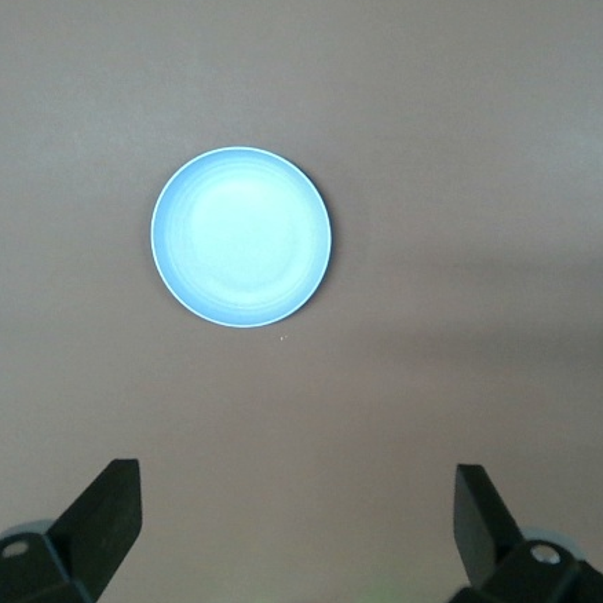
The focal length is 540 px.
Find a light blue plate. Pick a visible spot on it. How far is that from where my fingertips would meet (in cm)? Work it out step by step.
Where the fingertips would meet: at (298, 495), depth ≈ 16.4 cm
Light blue plate: at (240, 229), depth ≈ 60.5 cm
Forward = object depth − fingertip depth = 60.5 − 16.4 = 44.1 cm
Right of the fingertips ≈ -9.4 cm
Down from the fingertips ≈ -13.5 cm
Distance = √(forward² + right² + down²) = √(44.1² + (-9.4)² + (-13.5)²) = 47.1 cm
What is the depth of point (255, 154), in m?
0.58
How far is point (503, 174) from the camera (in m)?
0.59
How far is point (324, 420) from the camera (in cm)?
65.1
